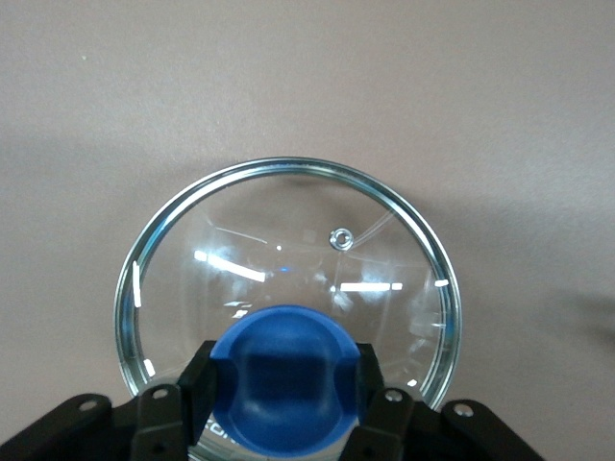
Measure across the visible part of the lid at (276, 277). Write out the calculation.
True size: about 16.4 cm
Edges: (121, 271), (456, 286)
Size in the image = sqrt((456 - 121)^2 + (286 - 271)^2) = 335 px
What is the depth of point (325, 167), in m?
0.181
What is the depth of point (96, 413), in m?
0.103
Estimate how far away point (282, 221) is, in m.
0.206
